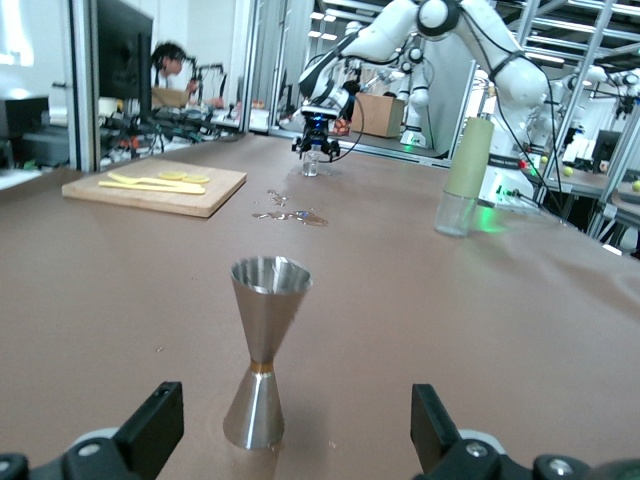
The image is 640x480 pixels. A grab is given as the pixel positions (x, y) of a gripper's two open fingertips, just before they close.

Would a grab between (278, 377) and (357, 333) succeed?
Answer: No

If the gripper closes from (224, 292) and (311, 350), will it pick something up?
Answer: Yes

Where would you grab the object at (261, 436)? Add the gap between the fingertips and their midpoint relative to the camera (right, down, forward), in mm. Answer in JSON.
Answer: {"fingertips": [[207, 310], [322, 323]], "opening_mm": 69, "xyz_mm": [-34, 44, 233]}

